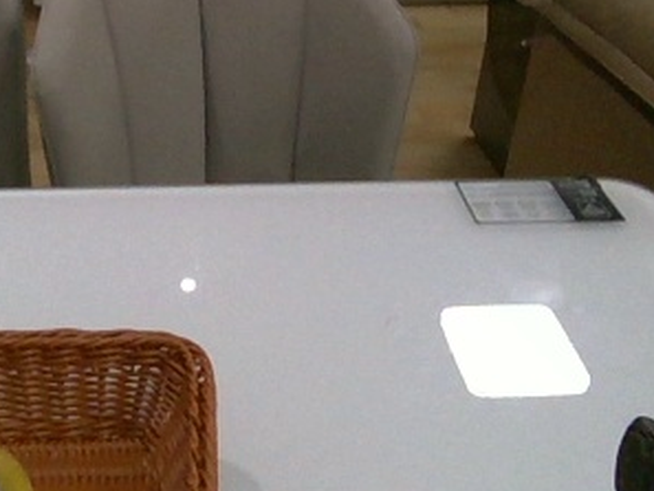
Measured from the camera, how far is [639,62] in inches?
53.24

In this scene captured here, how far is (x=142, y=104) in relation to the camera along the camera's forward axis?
3.353ft

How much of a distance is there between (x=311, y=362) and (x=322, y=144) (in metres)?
0.51

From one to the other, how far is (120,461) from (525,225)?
46.1 centimetres

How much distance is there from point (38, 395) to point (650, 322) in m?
0.47

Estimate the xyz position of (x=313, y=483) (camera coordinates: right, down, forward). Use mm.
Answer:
(-9, 141, 526)

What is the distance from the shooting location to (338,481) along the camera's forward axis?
0.53 m

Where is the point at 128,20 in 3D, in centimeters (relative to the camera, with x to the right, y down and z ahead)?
(-22.7, -25.9, 98.5)

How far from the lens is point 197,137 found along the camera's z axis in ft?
3.48

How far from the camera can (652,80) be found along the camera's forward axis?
1.32 metres

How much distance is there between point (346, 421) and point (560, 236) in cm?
32.7

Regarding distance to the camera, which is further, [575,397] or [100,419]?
[575,397]

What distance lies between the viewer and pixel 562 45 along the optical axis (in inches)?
64.74

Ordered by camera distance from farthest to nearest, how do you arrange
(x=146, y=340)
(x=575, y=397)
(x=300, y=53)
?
(x=300, y=53), (x=575, y=397), (x=146, y=340)

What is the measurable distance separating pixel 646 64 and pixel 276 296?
0.86 metres

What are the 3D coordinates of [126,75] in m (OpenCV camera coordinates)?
(-0.234, -0.199, 1.003)

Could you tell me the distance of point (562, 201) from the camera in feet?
2.81

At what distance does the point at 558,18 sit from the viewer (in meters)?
1.55

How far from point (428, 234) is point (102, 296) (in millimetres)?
296

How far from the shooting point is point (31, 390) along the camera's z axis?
50.2cm

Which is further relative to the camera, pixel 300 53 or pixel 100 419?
pixel 300 53

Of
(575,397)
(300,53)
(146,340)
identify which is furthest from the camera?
(300,53)
